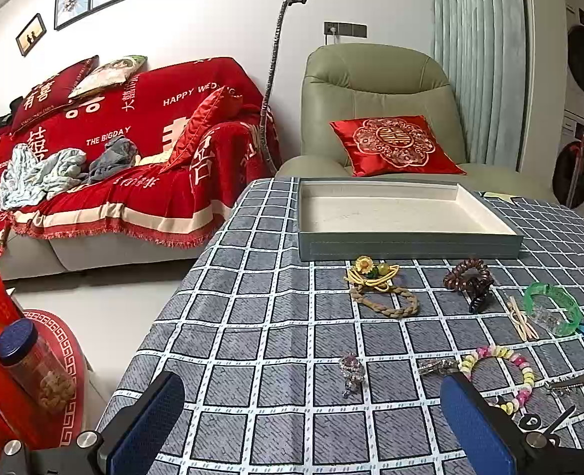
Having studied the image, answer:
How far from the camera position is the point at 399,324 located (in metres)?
0.245

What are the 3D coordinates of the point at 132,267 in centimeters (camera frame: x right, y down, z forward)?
(-81.7, 12.6, 141.8)

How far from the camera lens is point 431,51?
5.161 ft

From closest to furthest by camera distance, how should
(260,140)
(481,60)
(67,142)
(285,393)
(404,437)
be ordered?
(404,437)
(285,393)
(260,140)
(481,60)
(67,142)

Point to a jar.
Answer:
(34, 368)

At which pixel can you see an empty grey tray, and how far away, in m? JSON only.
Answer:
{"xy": [408, 246], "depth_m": 0.329}

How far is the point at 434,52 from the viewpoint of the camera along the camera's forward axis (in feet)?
5.079

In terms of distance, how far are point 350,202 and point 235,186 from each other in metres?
0.600

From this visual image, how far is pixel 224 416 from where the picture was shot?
0.581ft

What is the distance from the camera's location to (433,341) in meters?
0.223

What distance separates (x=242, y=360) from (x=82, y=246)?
1.235m

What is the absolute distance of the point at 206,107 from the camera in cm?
107.4

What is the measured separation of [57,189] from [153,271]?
0.667 metres

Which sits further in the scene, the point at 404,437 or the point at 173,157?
the point at 173,157

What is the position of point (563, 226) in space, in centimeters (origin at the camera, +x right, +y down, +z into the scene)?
(53.7, -5.0, 43.9)

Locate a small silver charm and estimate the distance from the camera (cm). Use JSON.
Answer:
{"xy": [352, 368], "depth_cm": 20.4}

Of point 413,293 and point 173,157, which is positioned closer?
point 413,293

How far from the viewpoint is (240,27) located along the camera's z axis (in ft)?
5.063

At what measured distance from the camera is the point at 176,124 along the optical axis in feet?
4.845

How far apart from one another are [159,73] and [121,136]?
1.336ft
